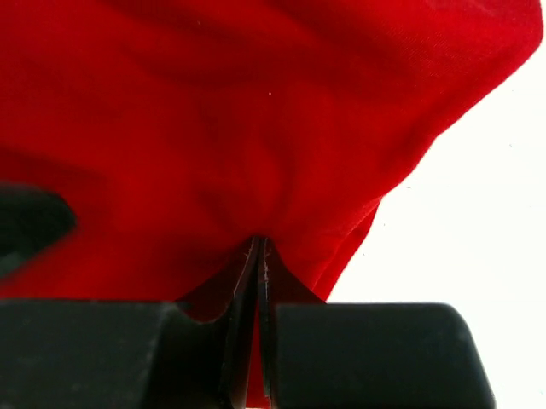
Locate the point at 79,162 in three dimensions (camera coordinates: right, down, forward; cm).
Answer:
(-6.9, -1.7, 11.8)

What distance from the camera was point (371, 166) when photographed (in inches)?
5.10

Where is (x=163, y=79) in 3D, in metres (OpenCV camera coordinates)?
(-0.038, -0.045, 0.116)

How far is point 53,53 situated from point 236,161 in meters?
0.07

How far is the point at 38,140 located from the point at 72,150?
0.01 metres

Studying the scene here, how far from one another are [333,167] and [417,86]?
0.139 ft

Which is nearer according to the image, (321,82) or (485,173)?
(321,82)

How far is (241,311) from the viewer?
0.08m

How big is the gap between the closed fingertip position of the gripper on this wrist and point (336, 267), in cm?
3.6

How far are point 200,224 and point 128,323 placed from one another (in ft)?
0.33

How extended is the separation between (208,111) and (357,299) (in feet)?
0.38

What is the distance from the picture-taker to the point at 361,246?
162 mm

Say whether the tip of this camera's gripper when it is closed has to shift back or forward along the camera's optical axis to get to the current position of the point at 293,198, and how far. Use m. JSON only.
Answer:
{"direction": "back", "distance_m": 0.022}

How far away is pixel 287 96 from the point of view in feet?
0.39

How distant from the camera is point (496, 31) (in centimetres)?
11.5

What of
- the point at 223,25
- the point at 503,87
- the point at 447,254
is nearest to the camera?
the point at 223,25

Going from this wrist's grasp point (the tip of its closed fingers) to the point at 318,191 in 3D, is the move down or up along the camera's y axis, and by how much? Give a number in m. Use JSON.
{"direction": "up", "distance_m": 0.023}

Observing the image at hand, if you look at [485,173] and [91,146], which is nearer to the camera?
[91,146]

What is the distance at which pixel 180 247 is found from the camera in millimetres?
135

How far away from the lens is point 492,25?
11.4cm

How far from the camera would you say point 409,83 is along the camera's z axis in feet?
0.40

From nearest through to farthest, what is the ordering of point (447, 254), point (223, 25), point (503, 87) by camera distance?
point (223, 25)
point (503, 87)
point (447, 254)

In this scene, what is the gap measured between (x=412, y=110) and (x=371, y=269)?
3.08 inches

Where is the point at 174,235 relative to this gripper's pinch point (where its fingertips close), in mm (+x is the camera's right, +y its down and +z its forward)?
(-33, -6, -18)

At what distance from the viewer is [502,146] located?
149 millimetres

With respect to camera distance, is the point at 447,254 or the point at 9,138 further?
the point at 447,254

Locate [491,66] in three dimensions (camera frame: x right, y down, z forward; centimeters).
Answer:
(8.0, -5.2, 12.0)
